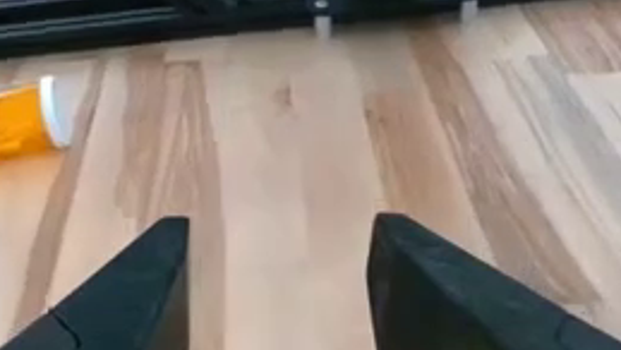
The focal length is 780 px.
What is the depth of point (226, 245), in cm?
40.9
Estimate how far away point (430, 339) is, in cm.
8.2
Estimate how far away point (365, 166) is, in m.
0.447
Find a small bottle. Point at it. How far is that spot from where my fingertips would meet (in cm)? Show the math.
Where the fingertips would meet: pixel (283, 248), depth: about 10.9 cm
Small bottle: pixel (10, 123), depth: about 48.8 cm
Forward = object depth - fingertip depth = 48.8 - 10.9 = 37.9 cm
Right of the fingertips: about -13.4 cm
Down from the fingertips: about -1.4 cm
Total distance = sqrt(forward^2 + right^2 + down^2) = sqrt(37.9^2 + (-13.4)^2 + (-1.4)^2) = 40.2 cm
